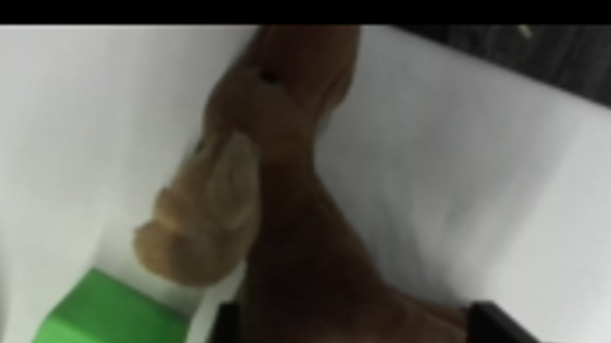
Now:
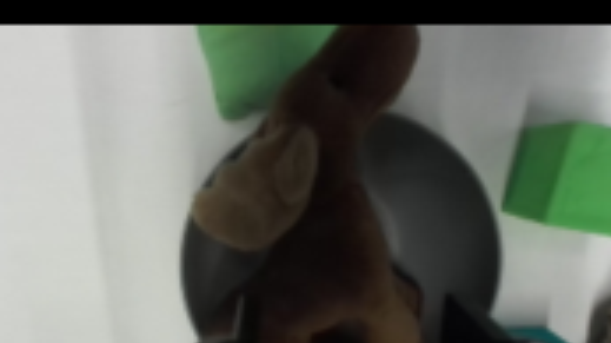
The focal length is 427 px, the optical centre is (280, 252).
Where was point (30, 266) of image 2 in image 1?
out of view
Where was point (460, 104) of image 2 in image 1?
[10, 209]
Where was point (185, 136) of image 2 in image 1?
out of view
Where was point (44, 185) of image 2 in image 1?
out of view
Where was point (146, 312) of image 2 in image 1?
out of view
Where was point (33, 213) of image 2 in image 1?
out of view
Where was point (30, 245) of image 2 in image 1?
out of view
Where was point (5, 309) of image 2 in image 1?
out of view
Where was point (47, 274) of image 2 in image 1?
out of view
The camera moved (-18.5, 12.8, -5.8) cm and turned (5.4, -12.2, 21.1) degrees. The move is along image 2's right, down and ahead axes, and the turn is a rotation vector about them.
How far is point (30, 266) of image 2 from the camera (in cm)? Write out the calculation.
In image 1: out of view, so can't triangulate
Estimated depth ≈ 30.1 cm
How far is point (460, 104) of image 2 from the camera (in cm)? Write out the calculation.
In image 1: (10, 209)
Lens distortion: small
Corrected for the turn = (10, 209) rotated by (-5.4, 12.2, -21.1) degrees = (130, 326)
Shift in x = 130 - 460 = -330 px
Pixels from centre = 130 - 280 = -150 px
Depth = (focal length * move right - pixels from centre * move ahead) / shift = (427 * (-18.5) - (-150) * (-5.8)) / (-330) = (-7899.5 - 870) / (-330) = -8769.5 / (-330) = 26.6 cm
